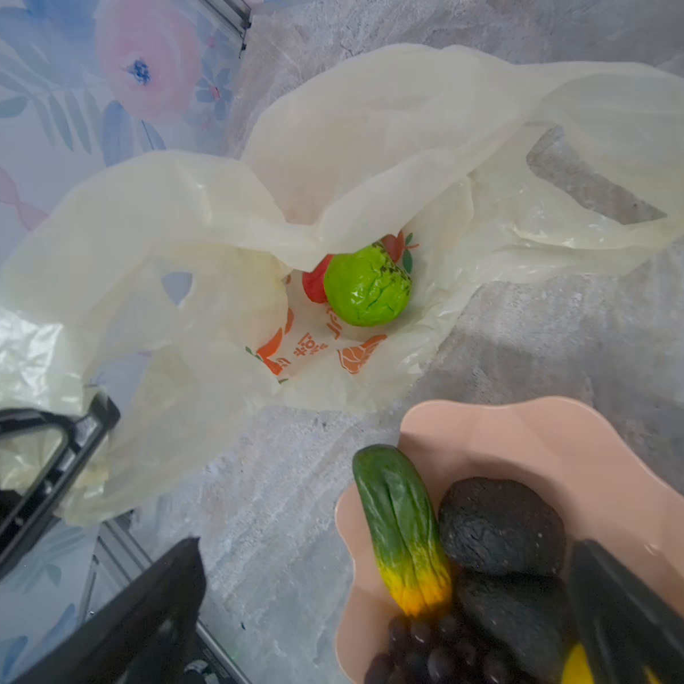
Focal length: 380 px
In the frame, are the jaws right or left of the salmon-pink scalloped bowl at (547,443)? Left
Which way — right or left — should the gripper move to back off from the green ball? Right
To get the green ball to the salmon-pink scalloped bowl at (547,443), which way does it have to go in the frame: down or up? Down
